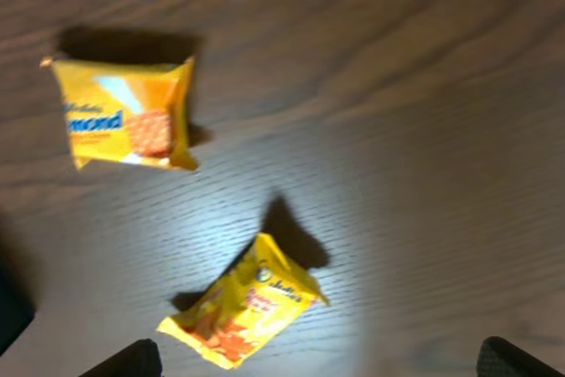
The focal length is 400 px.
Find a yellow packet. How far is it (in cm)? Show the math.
Pixel: (265, 292)
Endpoints: (216, 283), (268, 341)
Apparent size = √((268 - 216)² + (341 - 283)²) = 78 px
Physical size ≈ 5.2 cm
Depth = focal length · physical size / apparent size = 400 · 5.2 / 78 = 26.7 cm
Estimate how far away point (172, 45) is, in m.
0.207
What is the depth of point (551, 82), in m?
0.214
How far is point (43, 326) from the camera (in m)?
0.303
